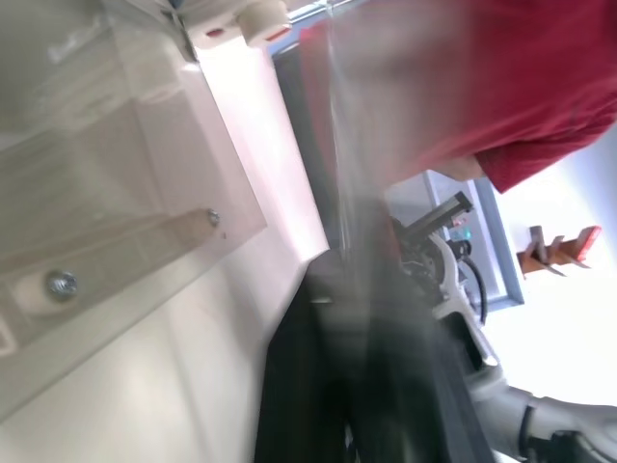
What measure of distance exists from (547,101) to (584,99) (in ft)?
0.174

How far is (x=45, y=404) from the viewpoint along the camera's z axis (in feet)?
0.432

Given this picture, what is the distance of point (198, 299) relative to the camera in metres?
0.239

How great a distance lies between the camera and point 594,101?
0.598 metres

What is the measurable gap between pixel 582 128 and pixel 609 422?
558 millimetres

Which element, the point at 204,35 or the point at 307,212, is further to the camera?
the point at 307,212

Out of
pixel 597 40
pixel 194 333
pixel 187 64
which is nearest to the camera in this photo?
pixel 194 333

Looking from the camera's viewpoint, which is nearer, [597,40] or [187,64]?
[187,64]

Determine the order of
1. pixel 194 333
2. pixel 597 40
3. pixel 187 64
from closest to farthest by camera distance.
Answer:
pixel 194 333
pixel 187 64
pixel 597 40

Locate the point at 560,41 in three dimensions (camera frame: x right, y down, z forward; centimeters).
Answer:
(37.2, -28.2, 55.2)

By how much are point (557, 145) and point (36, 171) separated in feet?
2.611

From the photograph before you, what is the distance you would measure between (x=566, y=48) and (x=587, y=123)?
157mm

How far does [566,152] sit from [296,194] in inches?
20.66

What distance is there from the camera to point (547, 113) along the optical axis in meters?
0.629

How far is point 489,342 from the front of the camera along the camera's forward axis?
0.739ft

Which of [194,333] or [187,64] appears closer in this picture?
[194,333]

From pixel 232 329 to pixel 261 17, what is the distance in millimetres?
224

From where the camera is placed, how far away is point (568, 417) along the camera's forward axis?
0.295m

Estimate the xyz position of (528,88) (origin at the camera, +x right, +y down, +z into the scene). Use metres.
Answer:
(0.356, -0.234, 0.607)

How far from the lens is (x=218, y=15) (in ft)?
0.852

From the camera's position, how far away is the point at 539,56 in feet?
1.879

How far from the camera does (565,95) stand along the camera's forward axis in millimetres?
596

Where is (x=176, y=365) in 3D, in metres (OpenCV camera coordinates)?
(-0.071, 0.072, 0.203)
